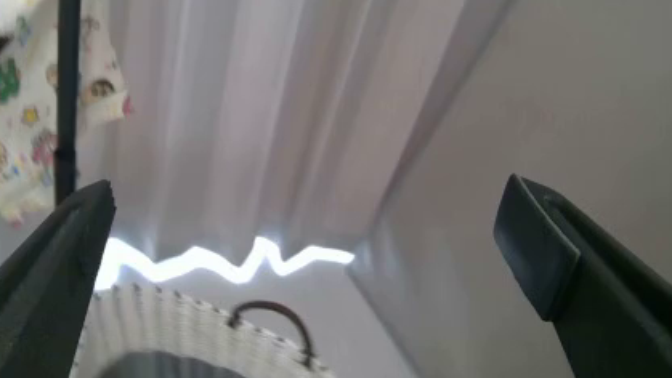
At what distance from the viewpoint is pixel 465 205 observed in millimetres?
1373

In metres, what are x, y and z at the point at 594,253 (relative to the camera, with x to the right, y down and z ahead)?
(0.075, 0.019, 0.161)

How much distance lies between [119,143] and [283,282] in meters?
0.641

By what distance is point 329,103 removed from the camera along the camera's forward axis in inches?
50.11

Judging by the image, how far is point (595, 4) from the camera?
1.143 m

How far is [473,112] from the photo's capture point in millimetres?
1375

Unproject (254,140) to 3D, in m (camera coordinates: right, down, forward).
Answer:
(-0.199, -0.118, 1.235)

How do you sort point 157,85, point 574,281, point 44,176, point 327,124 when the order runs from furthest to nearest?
point 327,124 → point 157,85 → point 44,176 → point 574,281

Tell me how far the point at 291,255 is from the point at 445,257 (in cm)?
44.8

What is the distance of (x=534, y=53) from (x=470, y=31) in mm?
164

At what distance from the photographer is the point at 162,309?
817 mm

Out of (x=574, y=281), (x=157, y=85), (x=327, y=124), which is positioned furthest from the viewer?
(x=327, y=124)

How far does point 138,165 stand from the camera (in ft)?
3.707

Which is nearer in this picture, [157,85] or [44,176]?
[44,176]

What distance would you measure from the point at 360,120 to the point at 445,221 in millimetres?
353

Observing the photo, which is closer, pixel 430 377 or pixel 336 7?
pixel 336 7

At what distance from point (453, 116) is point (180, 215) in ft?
2.496

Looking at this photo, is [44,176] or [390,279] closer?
[44,176]

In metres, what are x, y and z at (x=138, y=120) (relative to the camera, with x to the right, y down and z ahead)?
(-0.423, -0.147, 1.066)

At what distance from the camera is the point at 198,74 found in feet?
3.485

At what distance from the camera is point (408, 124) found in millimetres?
1432

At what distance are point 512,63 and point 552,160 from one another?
0.861ft

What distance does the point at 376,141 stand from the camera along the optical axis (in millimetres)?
1420
